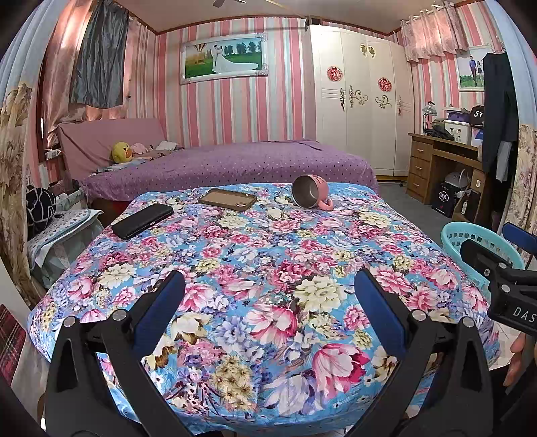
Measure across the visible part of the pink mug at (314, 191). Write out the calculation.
Physical size ≈ 8.9 cm
Opposite edges: (291, 190), (328, 193)
Size in pixels = √((328 − 291)² + (193 − 190)²) = 37 px
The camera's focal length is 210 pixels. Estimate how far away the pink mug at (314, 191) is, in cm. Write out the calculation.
Distance from the camera = focal length × physical size / size in pixels = 210 × 8.9 / 37 = 50.5 cm
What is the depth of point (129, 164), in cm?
149.9
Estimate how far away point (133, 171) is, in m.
1.214
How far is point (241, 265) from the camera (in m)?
0.295
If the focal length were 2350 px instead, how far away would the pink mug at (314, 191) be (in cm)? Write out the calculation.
Distance from the camera = focal length × physical size / size in pixels = 2350 × 8.9 / 37 = 565.3 cm
